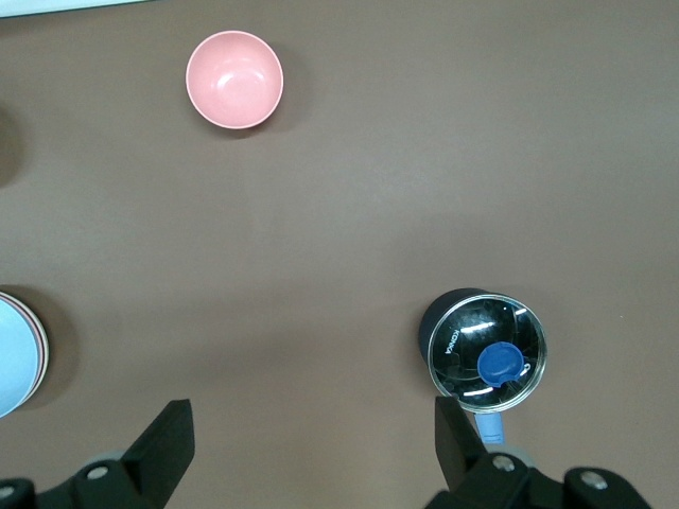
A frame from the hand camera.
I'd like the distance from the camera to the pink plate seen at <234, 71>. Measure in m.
approximately 0.595 metres
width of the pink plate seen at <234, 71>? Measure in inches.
approximately 5.3 inches
